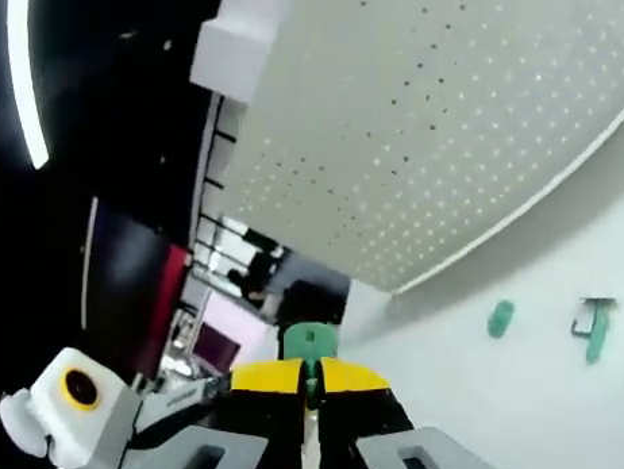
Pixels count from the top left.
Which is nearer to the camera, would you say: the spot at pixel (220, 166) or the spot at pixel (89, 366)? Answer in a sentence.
Looking at the spot at pixel (220, 166) and the spot at pixel (89, 366), the camera sits closer to the spot at pixel (89, 366).
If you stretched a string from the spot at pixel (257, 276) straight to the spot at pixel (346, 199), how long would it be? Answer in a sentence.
In the real scene, the spot at pixel (257, 276) and the spot at pixel (346, 199) are separated by 287.4 cm, point to point.
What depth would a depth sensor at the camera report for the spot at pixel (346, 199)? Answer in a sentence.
The spot at pixel (346, 199) has a depth from the camera of 39.0 cm.
